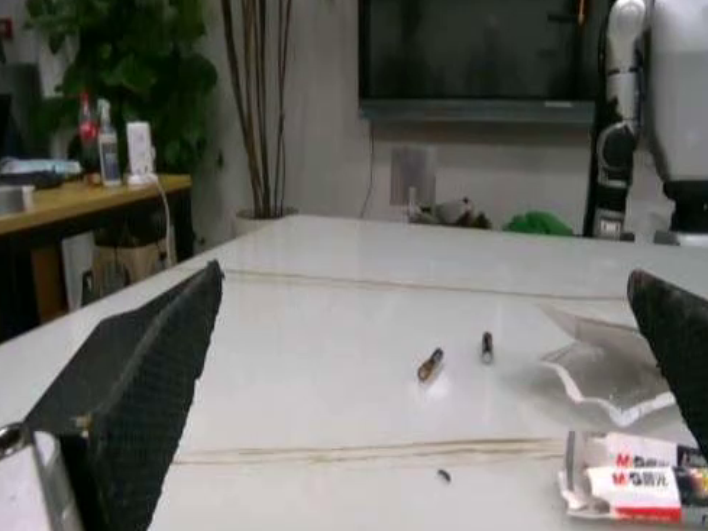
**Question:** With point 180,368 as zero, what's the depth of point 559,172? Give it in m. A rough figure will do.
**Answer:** Point 559,172 sits 2.2 meters further back.

